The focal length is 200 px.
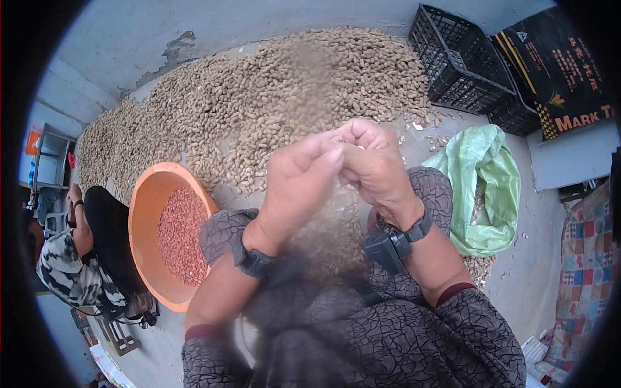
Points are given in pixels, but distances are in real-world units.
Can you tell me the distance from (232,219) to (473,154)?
582 mm

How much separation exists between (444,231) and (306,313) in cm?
27.5

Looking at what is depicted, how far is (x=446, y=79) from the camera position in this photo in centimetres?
51.5

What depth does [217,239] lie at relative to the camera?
9.45 inches

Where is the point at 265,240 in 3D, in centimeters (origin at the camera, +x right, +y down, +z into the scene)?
(-5.6, 4.3, 18.6)

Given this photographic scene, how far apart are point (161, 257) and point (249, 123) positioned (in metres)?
0.677

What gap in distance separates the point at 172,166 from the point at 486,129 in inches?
38.64

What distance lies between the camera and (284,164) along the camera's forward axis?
17.5cm

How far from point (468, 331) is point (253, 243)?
0.322 meters

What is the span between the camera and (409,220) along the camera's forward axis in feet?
0.707

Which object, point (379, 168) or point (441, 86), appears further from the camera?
point (441, 86)

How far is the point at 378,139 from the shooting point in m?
0.196

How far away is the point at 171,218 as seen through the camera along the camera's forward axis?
620mm

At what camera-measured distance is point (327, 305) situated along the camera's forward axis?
30.9 centimetres

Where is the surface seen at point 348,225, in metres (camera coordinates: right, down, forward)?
(0.084, 0.093, 0.641)

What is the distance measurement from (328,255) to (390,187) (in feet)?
1.535

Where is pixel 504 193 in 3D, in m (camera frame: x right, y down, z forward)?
(0.606, -0.013, 0.455)

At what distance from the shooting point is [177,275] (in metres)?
0.596

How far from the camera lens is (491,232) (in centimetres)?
45.9
